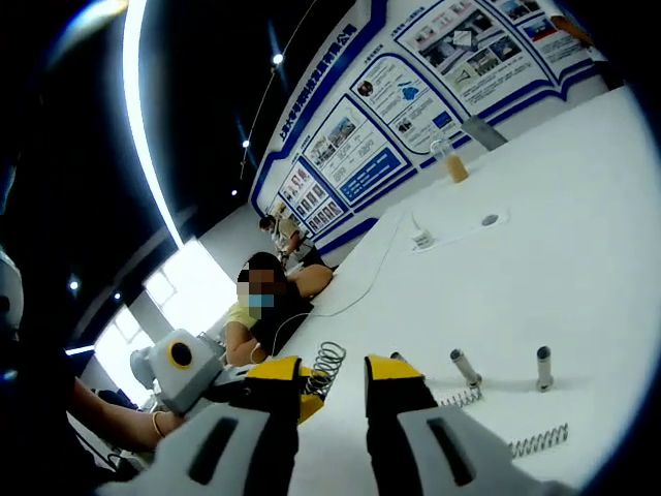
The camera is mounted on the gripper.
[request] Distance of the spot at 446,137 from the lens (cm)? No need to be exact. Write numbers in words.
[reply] One hundred sixty-five centimetres.
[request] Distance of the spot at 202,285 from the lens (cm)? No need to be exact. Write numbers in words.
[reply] Four hundred two centimetres.
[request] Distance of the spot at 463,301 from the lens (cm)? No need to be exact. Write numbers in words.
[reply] Twenty-six centimetres.
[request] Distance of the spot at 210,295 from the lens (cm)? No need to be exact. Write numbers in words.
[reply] Four hundred six centimetres.
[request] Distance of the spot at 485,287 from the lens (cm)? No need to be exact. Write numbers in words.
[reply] Twenty-five centimetres.
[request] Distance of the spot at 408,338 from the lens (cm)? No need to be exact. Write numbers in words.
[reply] Twenty-nine centimetres.
